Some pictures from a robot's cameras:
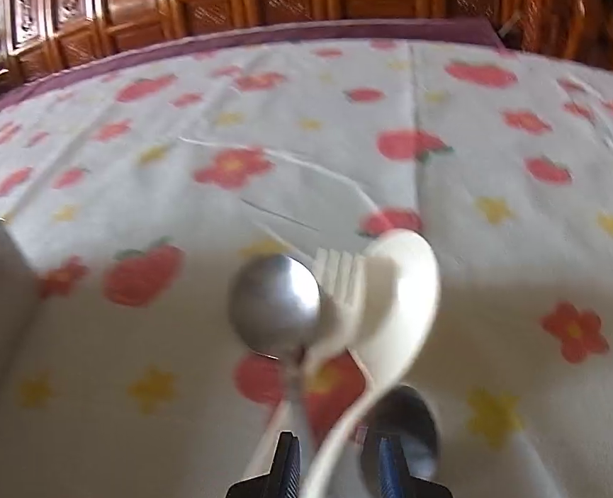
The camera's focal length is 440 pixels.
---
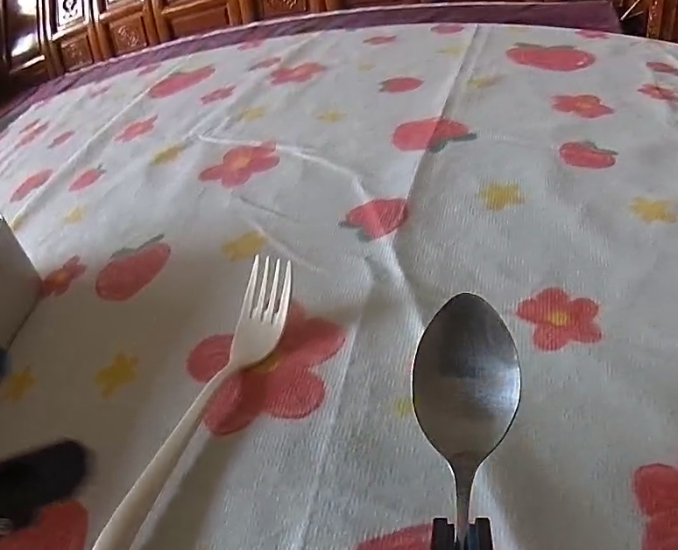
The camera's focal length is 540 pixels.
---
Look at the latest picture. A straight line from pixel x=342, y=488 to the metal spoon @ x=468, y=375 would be 0.066 m long.
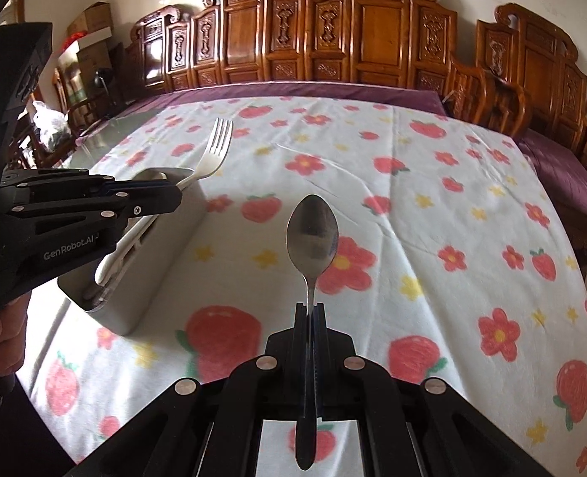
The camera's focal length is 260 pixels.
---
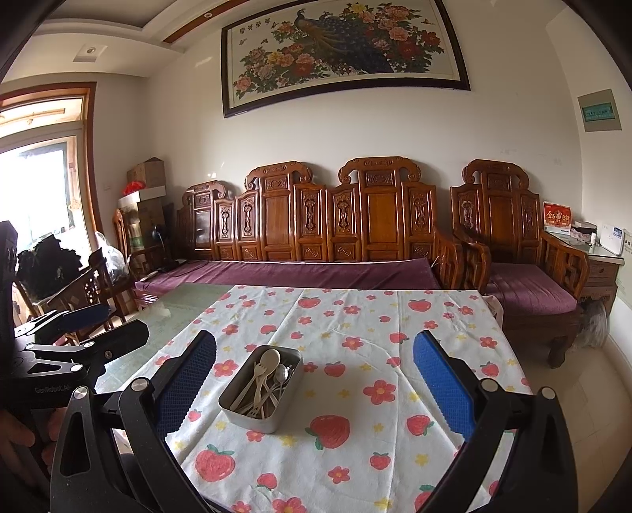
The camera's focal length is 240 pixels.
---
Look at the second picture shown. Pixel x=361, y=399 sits 0.196 m from the camera.
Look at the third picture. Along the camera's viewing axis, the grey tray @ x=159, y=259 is 0.248 m out.
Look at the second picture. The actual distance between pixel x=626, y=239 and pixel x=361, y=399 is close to 0.151 m.
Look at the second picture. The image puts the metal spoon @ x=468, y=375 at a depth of 0.134 m.
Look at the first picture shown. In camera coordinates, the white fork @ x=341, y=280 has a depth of 0.192 m.
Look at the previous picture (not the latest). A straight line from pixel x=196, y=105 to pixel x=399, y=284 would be 0.727 m long.
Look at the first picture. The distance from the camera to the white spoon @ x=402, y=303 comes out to 0.169 m.
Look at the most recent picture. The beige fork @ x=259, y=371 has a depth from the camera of 0.508 m.
